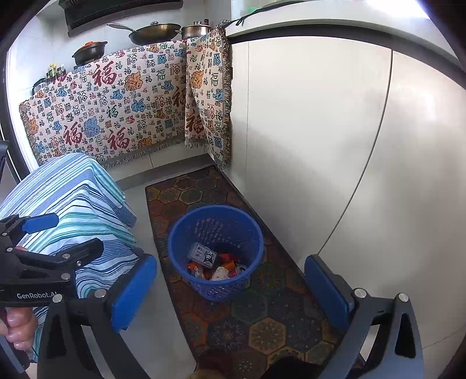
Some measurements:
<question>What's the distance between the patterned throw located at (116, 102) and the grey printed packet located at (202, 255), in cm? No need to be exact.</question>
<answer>~77 cm.</answer>
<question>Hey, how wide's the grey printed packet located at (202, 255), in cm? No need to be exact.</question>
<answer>~6 cm.</answer>
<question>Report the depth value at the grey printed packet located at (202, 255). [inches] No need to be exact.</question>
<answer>~22 in.</answer>
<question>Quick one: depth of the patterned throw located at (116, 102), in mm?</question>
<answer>~614 mm.</answer>
